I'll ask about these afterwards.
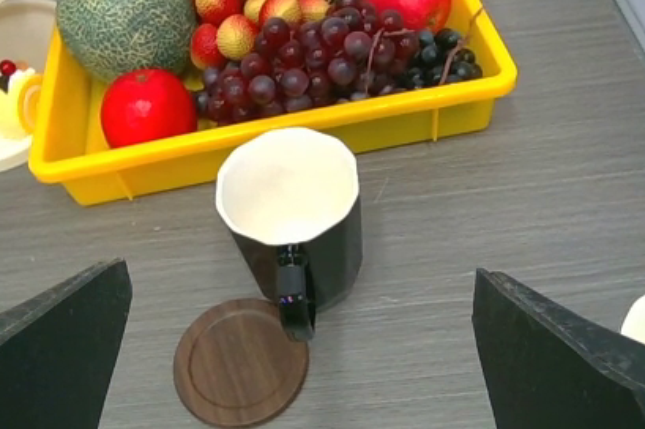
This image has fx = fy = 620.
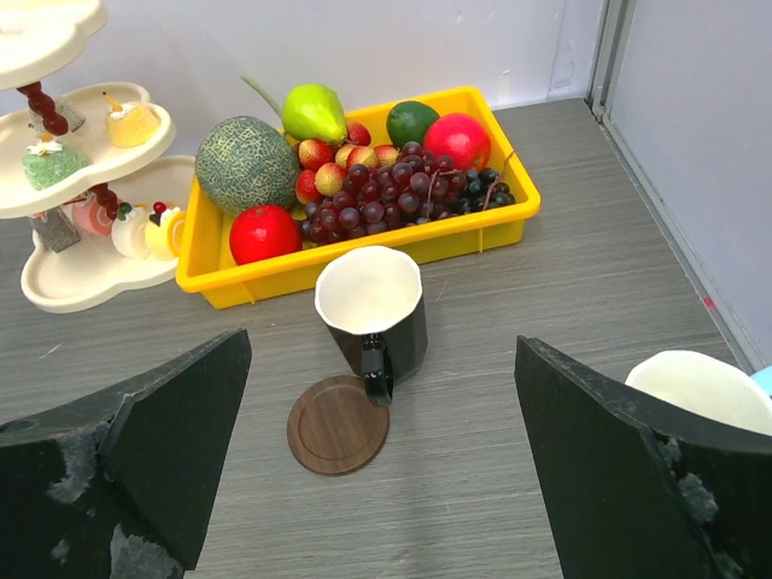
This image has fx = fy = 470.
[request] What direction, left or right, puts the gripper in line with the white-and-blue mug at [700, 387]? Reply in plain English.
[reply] Going by the photo, right.
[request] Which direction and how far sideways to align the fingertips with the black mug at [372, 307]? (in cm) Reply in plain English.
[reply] 1.0cm to the left or so.
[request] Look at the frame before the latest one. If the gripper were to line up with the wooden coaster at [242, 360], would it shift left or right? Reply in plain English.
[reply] Left!
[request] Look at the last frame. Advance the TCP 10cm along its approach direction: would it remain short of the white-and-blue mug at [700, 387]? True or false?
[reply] False.
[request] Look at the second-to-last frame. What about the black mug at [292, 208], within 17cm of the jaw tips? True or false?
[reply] False.
